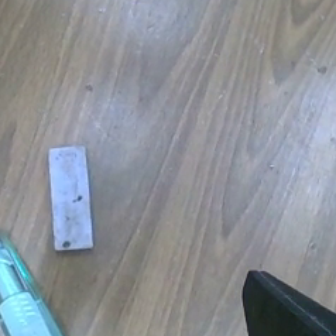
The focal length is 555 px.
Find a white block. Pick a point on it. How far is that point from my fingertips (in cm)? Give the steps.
Where the fingertips would meet: at (87, 284), depth: about 14.9 cm
White block: at (71, 199), depth: about 29.1 cm
Ahead = object depth - fingertip depth = 29.1 - 14.9 = 14.2 cm
Right of the fingertips: about -1.4 cm
Down from the fingertips: about -2.6 cm
Total distance = sqrt(ahead^2 + right^2 + down^2) = sqrt(14.2^2 + (-1.4)^2 + (-2.6)^2) = 14.5 cm
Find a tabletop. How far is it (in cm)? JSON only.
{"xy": [333, 80], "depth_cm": 30.8}
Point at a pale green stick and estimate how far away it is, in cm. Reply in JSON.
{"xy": [23, 327], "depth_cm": 28.4}
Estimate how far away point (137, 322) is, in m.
0.298
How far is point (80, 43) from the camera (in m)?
0.311
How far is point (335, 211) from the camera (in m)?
0.303
